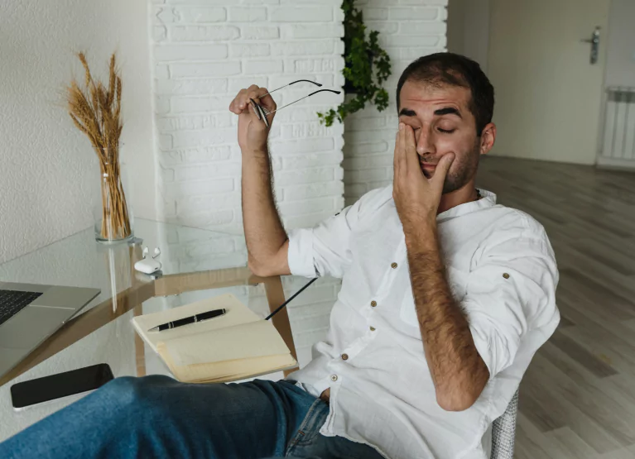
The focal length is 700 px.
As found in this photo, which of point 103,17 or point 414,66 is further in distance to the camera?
point 103,17

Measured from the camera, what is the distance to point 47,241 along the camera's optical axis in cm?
210

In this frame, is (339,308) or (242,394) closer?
(242,394)

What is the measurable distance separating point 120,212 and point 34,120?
0.37 meters

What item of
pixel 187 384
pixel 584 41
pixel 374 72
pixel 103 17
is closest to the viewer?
pixel 187 384

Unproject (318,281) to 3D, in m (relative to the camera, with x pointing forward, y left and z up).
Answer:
(1.72, 0.00, -0.13)

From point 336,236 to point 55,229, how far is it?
0.95 meters

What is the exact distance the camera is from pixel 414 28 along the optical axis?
3043mm

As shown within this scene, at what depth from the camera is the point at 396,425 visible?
4.33ft

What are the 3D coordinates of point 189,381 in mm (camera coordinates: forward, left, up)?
(1282, 235, -279)

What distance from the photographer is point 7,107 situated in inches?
75.9

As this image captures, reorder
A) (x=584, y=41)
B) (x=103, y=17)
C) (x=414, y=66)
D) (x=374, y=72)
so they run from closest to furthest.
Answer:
(x=414, y=66)
(x=103, y=17)
(x=374, y=72)
(x=584, y=41)

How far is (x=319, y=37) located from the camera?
264 cm

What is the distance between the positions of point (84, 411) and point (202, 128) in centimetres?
156

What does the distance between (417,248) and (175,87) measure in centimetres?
136

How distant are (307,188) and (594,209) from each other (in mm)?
2719

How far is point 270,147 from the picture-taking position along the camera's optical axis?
2.63 meters

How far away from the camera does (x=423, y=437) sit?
1.31 m

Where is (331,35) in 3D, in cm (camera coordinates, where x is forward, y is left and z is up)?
(266, -5, 74)

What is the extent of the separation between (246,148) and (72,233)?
741 mm

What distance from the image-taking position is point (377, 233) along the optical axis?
5.16 ft

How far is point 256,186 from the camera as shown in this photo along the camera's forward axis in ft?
5.76

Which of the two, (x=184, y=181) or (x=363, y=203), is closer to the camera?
(x=363, y=203)
